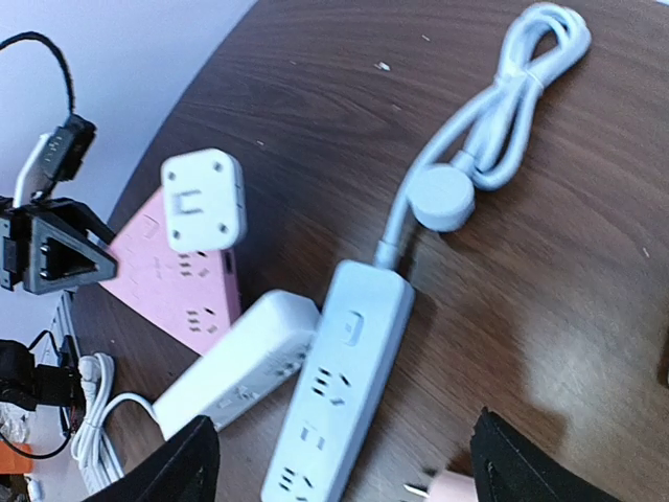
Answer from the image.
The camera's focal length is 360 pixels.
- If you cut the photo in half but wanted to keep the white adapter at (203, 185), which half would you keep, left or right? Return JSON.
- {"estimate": "left"}
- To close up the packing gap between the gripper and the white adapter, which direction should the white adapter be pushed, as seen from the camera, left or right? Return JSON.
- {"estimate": "right"}
